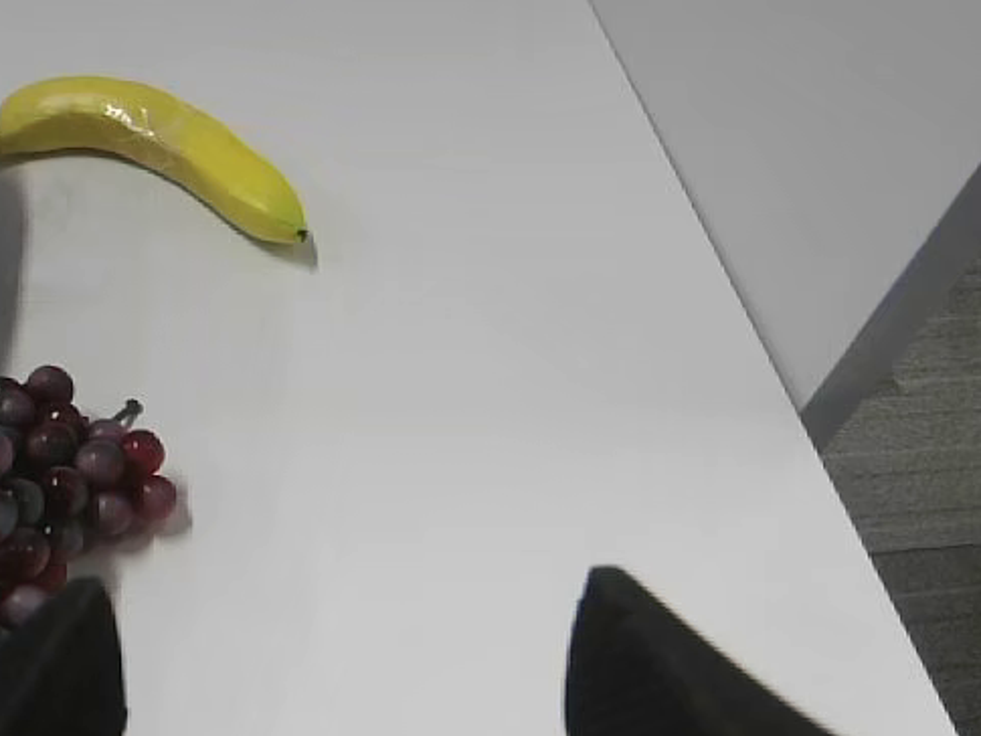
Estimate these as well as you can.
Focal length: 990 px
Compute the distance along the gripper's forward axis from the finger tips to the banana. No need to be exact. 0.43 m
I need to point straight at the banana. How much left/right, how much up/down? No need to be exact. left: 0.09 m, then up: 0.00 m
